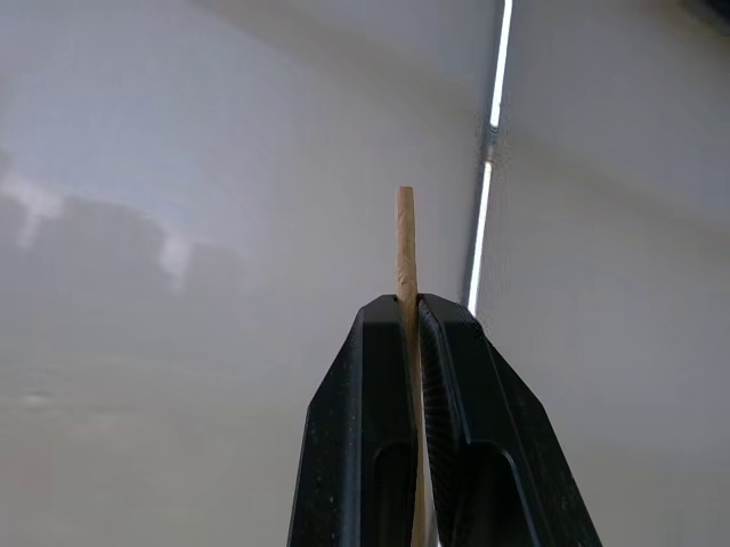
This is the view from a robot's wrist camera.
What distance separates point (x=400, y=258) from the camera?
About 105 millimetres
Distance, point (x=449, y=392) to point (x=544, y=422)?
About 14 millimetres
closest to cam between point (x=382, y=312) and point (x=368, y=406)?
Point (x=368, y=406)
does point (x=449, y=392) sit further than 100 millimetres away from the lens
Nope
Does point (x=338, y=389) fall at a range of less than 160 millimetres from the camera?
Yep
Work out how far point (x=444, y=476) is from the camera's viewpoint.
About 68 millimetres
